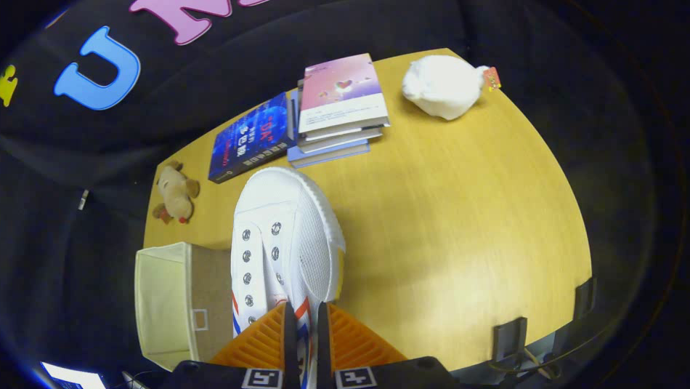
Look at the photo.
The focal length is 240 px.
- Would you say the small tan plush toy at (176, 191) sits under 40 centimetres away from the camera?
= nope
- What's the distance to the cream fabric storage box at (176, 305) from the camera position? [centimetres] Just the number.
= 37.7
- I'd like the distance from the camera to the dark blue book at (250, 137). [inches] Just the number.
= 20.0
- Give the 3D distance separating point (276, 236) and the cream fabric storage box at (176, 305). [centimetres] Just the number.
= 47.4
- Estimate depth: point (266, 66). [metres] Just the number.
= 0.586
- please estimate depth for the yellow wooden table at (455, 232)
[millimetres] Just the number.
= 337
